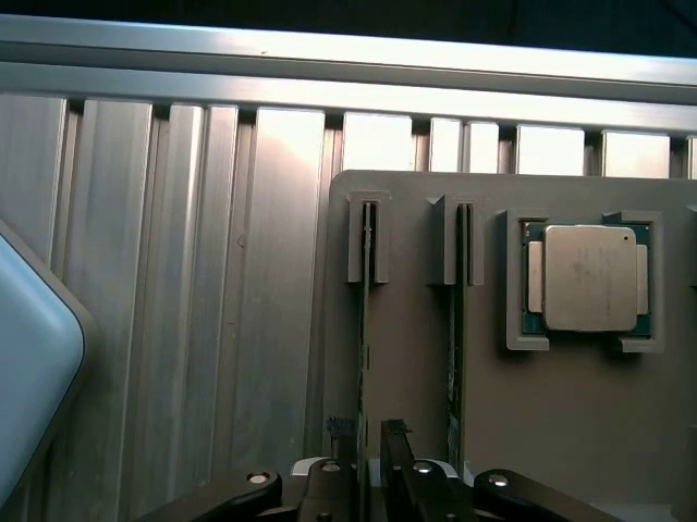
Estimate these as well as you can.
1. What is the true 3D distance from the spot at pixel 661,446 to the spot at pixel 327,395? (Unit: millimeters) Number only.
145
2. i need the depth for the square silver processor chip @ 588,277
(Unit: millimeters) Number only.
171
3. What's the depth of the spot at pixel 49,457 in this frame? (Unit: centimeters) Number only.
18.7
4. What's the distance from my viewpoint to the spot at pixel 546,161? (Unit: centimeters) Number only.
19.5
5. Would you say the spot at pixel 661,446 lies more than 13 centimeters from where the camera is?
yes
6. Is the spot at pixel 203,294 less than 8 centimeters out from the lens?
no
